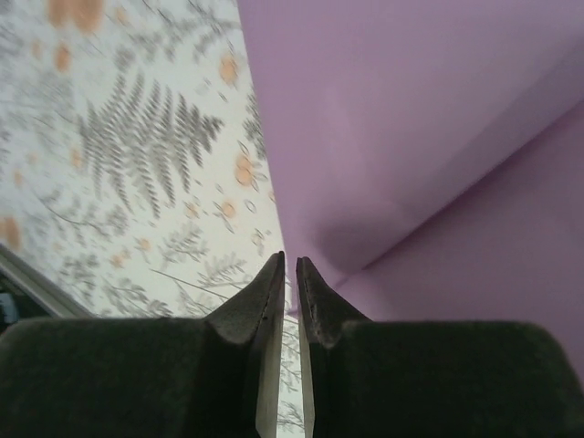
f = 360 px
### How far does the camera sit from the point at (283, 358)? Use mm. Roughly is fine.
~209 mm

### Please compare the point at (286, 411) and the point at (277, 284) and say which is nearer to the camera.
The point at (277, 284)

### Determine whether the point at (119, 128) is positioned farther from the camera than the point at (507, 224). Write 1 for yes and 0 for no.
1

### Distance, the point at (277, 284) to the point at (276, 203)? Use mm. Roughly is fine.
~90 mm

### Say the depth of the point at (276, 203). Use mm. Roughly is fine.
~198 mm

